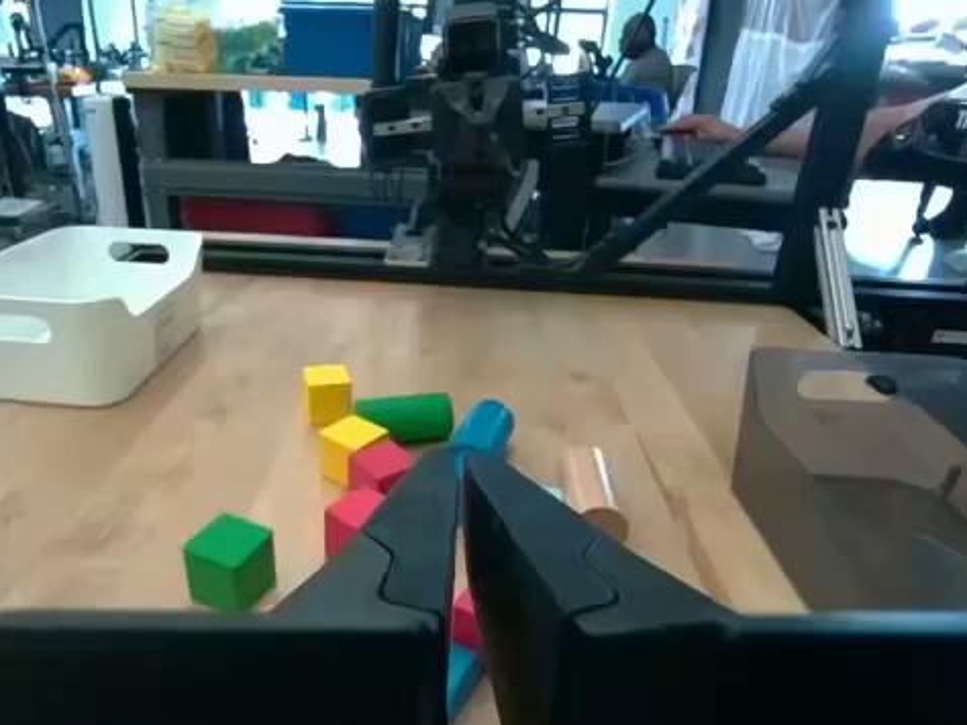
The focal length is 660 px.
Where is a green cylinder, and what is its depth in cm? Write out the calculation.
Pixel: (415, 417)
Edge pixels: (362, 418), (451, 418)
Span in the image = 451 - 362 = 89 px
True span ≈ 5.8 cm
Depth = focal length · true span / span in the image = 660 · 5.8 / 89 = 43.0 cm
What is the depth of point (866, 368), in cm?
37.8
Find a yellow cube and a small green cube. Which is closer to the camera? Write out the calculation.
Yellow cube: at (351, 431), depth ≈ 38.7 cm
Small green cube: at (229, 550), depth ≈ 29.3 cm
Depths: 29.3 < 38.7
Closer to the camera: small green cube
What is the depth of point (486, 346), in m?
0.582
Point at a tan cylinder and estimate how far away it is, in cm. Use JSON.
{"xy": [586, 478], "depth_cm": 35.5}
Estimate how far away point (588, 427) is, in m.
0.459
